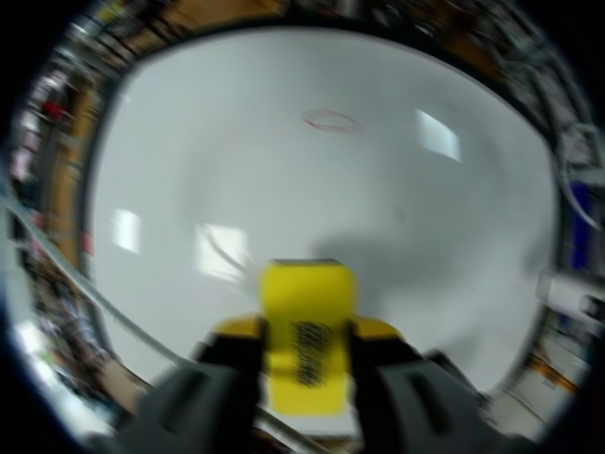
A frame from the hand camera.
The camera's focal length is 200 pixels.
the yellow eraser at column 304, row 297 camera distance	94 mm
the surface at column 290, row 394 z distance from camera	87 mm
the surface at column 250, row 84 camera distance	166 mm
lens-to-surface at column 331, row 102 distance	164 mm
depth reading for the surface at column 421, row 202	165 mm
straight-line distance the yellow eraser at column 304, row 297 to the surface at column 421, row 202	142 mm
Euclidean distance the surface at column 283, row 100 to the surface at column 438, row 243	208 mm
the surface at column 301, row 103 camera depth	165 mm
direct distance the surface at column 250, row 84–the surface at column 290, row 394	271 mm
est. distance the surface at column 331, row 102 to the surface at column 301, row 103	29 mm
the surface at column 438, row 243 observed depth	166 mm
